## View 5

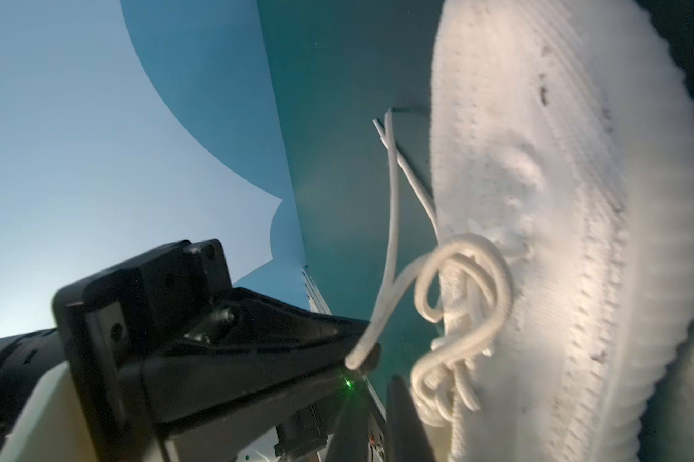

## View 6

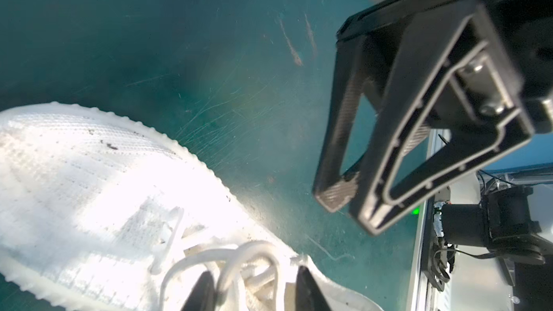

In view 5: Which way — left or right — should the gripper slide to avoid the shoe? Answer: Left
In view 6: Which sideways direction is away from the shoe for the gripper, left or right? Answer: Right
